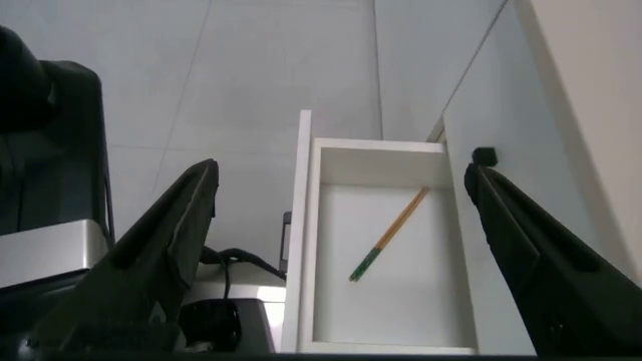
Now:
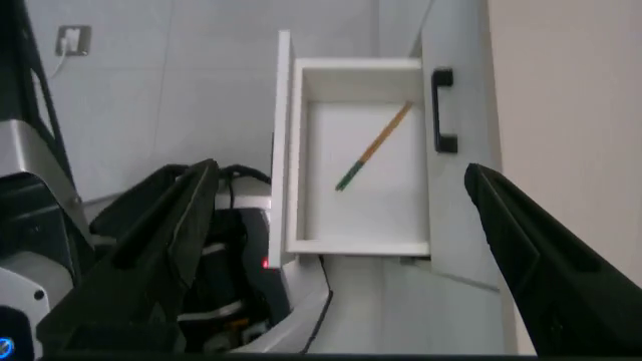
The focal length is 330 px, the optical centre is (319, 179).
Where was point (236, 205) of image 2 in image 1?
[231, 293]
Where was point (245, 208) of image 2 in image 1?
[241, 298]
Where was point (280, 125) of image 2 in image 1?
[298, 203]
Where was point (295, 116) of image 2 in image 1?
[313, 195]
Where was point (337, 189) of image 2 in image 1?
[351, 279]
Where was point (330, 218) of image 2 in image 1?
[344, 313]
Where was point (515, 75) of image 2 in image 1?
[591, 145]
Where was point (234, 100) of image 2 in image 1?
[235, 183]
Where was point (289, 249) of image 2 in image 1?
[303, 349]
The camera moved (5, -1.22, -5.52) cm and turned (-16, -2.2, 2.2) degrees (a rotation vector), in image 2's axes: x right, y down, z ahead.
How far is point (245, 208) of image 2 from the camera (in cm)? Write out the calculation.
Match in image 1: (241, 298)
Lens distortion: small
Corrected for the turn = (241, 298) rotated by (16, 2.2, -2.2) degrees = (261, 203)
Parallax in x = 261 - 245 = 16 px
Pixels from centre = 261 - 319 = -58 px
Depth = (focal length * move right - pixels from centre * move ahead) / parallax = (330 * 5 - (-58) * (-5.52)) / 16 = (1650 - 320.16) / 16 = 1329.84 / 16 = 83.1 cm
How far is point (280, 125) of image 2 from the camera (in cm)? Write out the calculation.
Match in image 1: (298, 203)
Lens distortion: small
Corrected for the turn = (298, 203) rotated by (16, 2.2, -2.2) degrees = (310, 110)
Parallax in x = 310 - 280 = 30 px
Pixels from centre = 310 - 319 = -9 px
Depth = (focal length * move right - pixels from centre * move ahead) / parallax = (330 * 5 - (-9) * (-5.52)) / 30 = (1650 - 49.68) / 30 = 1600.32 / 30 = 53.3 cm
